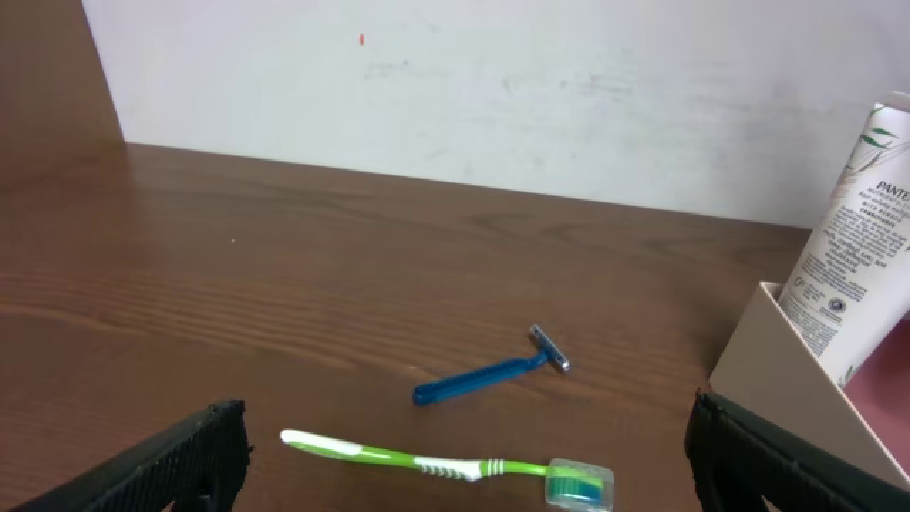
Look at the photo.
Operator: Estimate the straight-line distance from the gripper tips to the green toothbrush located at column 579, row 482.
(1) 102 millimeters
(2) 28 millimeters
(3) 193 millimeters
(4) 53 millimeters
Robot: 3
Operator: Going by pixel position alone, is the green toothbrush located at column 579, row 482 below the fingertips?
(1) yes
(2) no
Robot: 1
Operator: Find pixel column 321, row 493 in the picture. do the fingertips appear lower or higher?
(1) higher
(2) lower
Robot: 1
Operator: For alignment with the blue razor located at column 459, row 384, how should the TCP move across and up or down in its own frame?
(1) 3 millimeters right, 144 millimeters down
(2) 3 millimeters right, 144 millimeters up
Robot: 1
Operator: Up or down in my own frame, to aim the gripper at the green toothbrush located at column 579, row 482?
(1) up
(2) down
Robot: 2
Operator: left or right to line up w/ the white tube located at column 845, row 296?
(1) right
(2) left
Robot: 1
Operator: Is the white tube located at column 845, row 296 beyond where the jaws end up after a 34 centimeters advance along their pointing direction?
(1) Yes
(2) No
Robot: 2
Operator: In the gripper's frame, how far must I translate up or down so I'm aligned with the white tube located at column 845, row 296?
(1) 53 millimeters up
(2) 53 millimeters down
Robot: 2
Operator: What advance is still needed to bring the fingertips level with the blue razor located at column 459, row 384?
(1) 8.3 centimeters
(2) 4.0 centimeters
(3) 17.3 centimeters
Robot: 3
